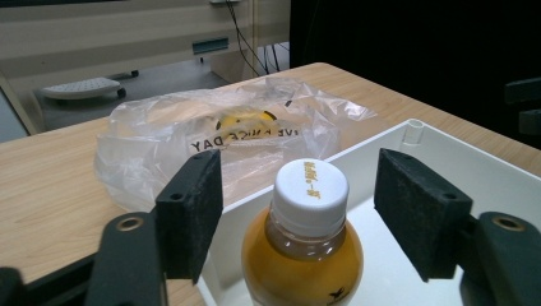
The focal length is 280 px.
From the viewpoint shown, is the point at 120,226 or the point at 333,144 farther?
the point at 333,144

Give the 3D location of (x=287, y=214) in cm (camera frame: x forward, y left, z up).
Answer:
(10.4, -0.6, -2.3)

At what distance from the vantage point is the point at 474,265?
64 millimetres

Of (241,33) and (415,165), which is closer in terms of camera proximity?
(415,165)

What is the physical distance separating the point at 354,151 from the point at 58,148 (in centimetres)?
40.2

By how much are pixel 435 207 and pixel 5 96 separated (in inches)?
60.20

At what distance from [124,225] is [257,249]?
0.051 metres

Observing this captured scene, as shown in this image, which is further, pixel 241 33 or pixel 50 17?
pixel 241 33

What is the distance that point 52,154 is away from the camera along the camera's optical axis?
0.380 m

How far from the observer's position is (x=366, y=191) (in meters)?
0.324

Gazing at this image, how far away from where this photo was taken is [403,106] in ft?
1.745

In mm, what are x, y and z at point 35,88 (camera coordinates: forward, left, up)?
(1168, 1003, 275)

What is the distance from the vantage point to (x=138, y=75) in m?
2.068

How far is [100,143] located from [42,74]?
1.256 metres

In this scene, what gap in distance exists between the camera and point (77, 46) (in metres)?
1.181

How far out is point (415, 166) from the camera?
88 mm

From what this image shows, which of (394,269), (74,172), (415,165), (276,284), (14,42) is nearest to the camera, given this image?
(415,165)

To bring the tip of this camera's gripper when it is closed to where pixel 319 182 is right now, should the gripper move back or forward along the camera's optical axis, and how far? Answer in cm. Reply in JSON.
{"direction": "back", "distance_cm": 2.5}

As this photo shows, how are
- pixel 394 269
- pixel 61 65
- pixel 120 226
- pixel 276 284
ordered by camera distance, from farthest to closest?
pixel 61 65
pixel 394 269
pixel 276 284
pixel 120 226

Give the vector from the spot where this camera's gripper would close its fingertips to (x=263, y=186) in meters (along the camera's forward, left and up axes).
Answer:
(0.118, 0.016, -0.021)

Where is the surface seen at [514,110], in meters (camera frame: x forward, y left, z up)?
(1.058, -0.939, 0.165)

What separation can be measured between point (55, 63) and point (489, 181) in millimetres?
1503

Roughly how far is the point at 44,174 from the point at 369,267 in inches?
15.74

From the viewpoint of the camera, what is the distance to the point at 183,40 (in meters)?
1.421

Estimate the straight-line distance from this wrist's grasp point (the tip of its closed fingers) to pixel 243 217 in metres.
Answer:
0.120

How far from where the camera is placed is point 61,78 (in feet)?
3.975

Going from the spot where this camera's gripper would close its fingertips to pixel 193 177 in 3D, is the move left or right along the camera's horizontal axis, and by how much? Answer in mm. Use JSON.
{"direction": "left", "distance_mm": 32}
